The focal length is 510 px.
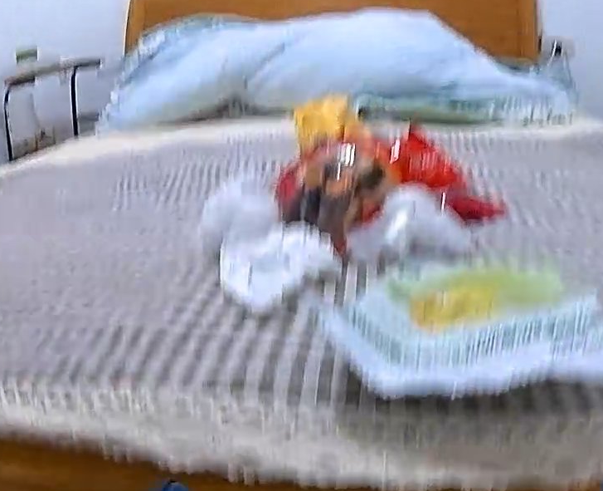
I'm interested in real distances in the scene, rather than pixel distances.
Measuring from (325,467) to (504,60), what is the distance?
2.12m

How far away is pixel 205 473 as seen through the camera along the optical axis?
19.7 centimetres

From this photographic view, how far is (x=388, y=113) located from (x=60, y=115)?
5.344 feet

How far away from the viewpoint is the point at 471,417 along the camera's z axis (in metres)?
0.20

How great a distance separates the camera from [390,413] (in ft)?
0.67

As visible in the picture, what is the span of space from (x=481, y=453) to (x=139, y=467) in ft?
0.49

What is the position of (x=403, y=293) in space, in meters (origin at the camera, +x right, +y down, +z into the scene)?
(0.060, 0.028, 0.299)

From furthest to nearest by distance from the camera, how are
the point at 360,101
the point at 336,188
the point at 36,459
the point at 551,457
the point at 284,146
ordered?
1. the point at 360,101
2. the point at 284,146
3. the point at 336,188
4. the point at 36,459
5. the point at 551,457

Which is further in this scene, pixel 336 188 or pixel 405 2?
pixel 405 2

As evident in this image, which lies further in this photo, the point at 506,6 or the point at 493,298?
the point at 506,6

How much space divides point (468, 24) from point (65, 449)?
215.5 cm

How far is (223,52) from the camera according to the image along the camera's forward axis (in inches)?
63.79

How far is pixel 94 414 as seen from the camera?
0.22 metres

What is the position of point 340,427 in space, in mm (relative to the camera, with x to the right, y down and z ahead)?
(15, 74, 200)

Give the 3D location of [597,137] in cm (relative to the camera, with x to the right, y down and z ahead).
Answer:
(51.9, -21.6, 80.3)

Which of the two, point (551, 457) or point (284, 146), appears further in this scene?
point (284, 146)

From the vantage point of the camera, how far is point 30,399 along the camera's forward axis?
0.23m

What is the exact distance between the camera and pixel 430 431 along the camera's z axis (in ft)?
0.63

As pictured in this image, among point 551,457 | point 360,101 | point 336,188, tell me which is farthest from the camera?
point 360,101

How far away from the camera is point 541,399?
198 millimetres

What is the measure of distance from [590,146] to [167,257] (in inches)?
29.60

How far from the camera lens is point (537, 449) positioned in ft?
0.58

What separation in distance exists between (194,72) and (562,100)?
1163 mm
